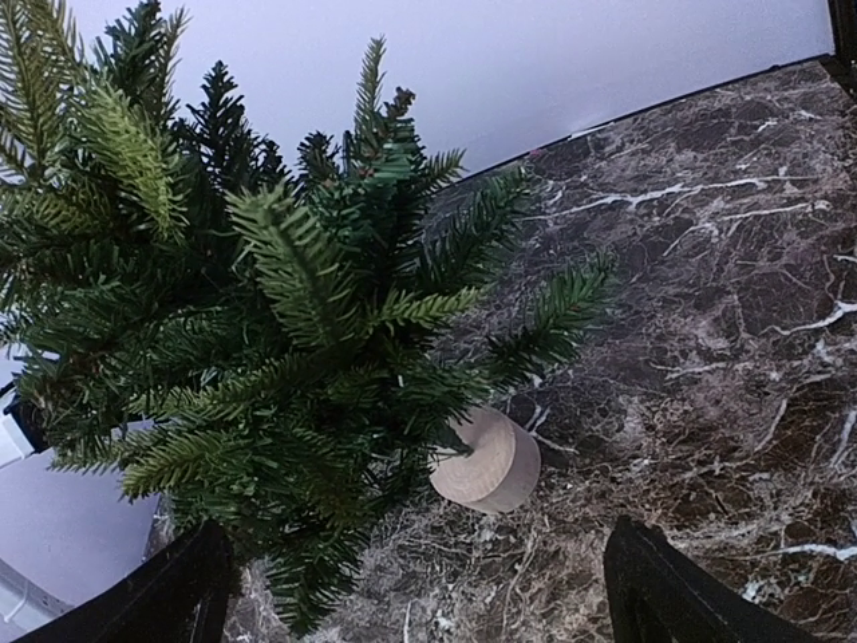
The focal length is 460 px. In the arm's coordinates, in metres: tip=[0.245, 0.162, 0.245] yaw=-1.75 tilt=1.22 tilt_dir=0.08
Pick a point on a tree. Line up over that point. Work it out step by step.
Tree: pixel (158, 253)
Where the gripper would land: (631, 591)
Error right in the picture ≈ -0.069 m
Error up in the picture ≈ 0.091 m
Picture right, in the arm's axes = (cos(yaw), sin(yaw)) = (cos(-1.75), sin(-1.75)) = (-0.178, -0.984)
Picture up, in the arm's axes = (-sin(yaw), cos(yaw)) = (0.984, -0.178)
Move = error right × picture right + error up × picture up = -0.069 × (-0.178, -0.984) + 0.091 × (0.984, -0.178) = (0.102, 0.052) m
Goal = tip + move = (0.245, 0.162) + (0.102, 0.052) = (0.347, 0.214) m
Length of the move = √(0.102² + 0.052²) = 0.114 m
Lined up to begin with (within 0.02 m)? 0.114 ≥ 0.02, so no
